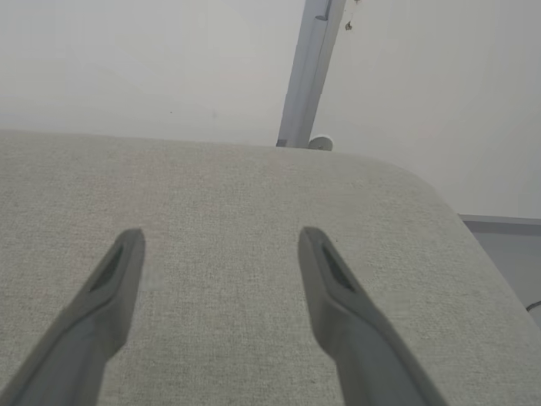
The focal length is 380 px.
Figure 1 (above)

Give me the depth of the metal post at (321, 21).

Roughly 513 millimeters

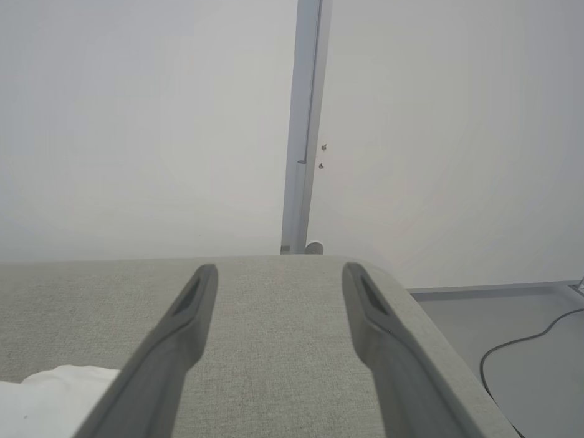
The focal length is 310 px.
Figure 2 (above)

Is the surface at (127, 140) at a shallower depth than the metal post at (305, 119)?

Yes

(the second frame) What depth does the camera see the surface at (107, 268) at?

Roughly 414 millimeters

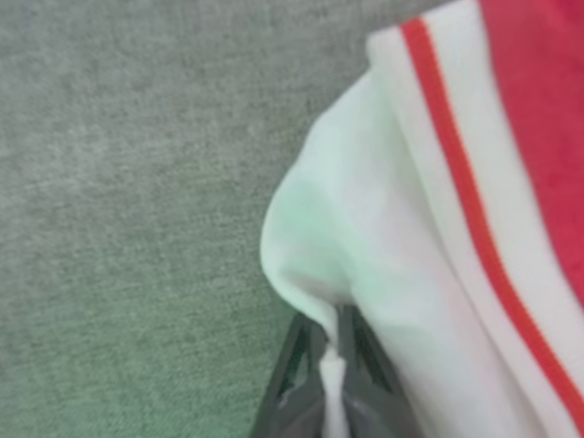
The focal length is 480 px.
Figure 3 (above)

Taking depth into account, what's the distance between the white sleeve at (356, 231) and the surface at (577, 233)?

Roughly 45 millimeters

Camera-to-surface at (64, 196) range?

Roughly 106 millimeters

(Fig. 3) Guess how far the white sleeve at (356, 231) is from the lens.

Roughly 89 millimeters

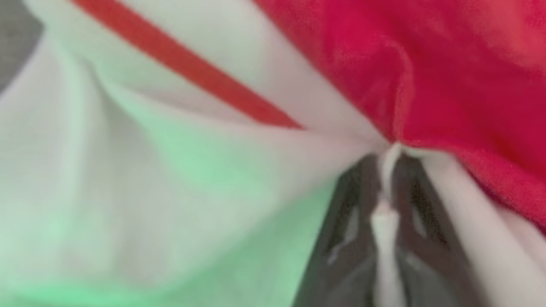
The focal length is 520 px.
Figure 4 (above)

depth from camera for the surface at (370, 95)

Roughly 93 millimeters

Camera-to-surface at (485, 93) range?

Roughly 93 millimeters

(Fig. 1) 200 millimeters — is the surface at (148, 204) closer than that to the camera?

No

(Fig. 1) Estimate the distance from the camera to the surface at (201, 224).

Roughly 310 millimeters

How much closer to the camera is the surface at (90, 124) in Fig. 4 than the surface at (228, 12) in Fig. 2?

340 millimeters

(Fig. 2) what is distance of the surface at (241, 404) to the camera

Roughly 264 millimeters

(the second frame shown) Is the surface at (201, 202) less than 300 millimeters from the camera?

No

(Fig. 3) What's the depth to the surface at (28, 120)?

Roughly 107 millimeters

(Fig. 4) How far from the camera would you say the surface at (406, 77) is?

Roughly 93 millimeters

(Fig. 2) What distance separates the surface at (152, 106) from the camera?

Roughly 458 millimeters

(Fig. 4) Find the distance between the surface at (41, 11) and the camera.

Roughly 83 millimeters

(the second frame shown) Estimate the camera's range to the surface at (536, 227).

Roughly 806 millimeters

